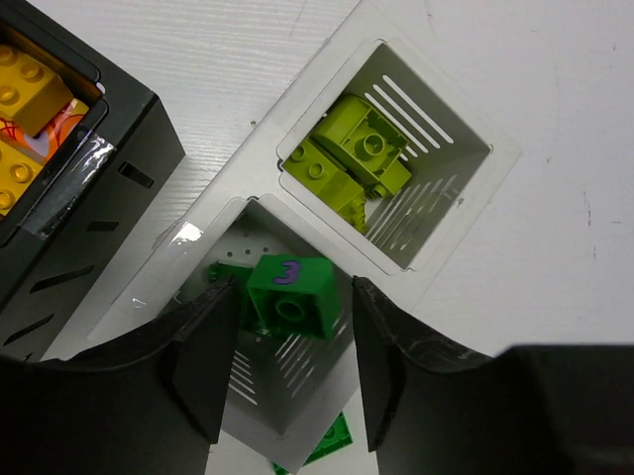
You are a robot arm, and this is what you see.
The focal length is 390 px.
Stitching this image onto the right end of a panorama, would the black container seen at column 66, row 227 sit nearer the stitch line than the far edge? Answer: yes
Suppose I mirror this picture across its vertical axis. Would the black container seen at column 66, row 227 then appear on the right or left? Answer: right
